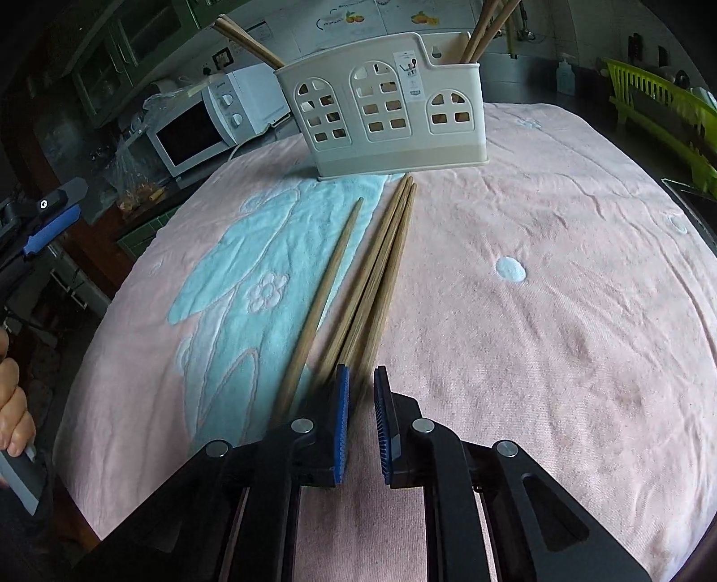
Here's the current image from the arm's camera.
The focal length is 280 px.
Find the depth of pixel (367, 495). Answer in m. No need to be exact.
Answer:
0.10 m
Can you estimate how far pixel (362, 470) is from pixel (257, 338)? Answer in m. No need to be exact.
Answer:
0.11 m
What depth would a depth sensor at the camera report for pixel (436, 419)? Answer in m. No need to be exact.
Answer:
0.12 m
How far from the camera would you say pixel (483, 186) is? Answer in m. No need to be exact.
Answer:
0.21 m
Find the difference in distance from the camera, pixel (246, 205) versus pixel (257, 338). Answer in m. No need to be exact.
Answer:
0.15 m
Can you estimate how far pixel (591, 311) is from pixel (483, 186)? Answer in m. No need to be exact.
Answer:
0.14 m
